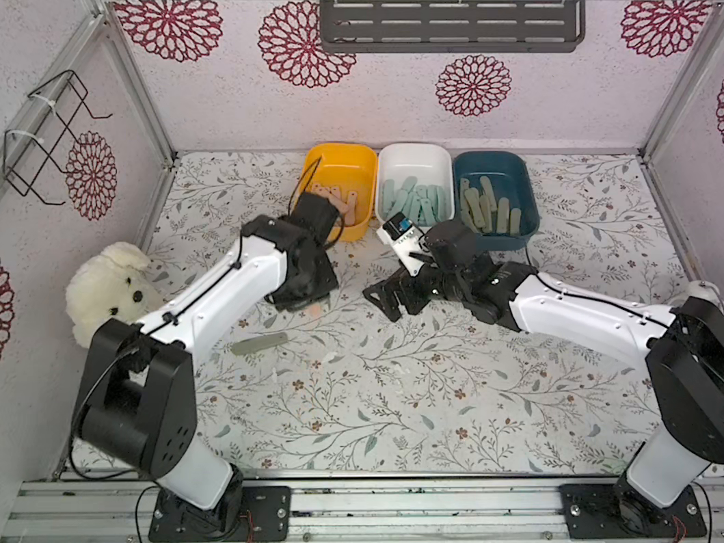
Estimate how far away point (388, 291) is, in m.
0.76
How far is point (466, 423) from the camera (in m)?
0.84
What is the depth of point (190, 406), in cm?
47.1
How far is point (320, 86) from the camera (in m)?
1.14
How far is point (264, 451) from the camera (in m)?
0.82
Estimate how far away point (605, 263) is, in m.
1.04
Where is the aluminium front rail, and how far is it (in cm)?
(134, 509), 70.9 cm
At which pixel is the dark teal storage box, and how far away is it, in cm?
(510, 173), 116.3 cm
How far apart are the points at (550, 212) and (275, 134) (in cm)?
67.0
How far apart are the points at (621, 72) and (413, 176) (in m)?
0.51
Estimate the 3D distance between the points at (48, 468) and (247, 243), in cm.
61.0
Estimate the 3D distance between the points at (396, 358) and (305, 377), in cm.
16.4
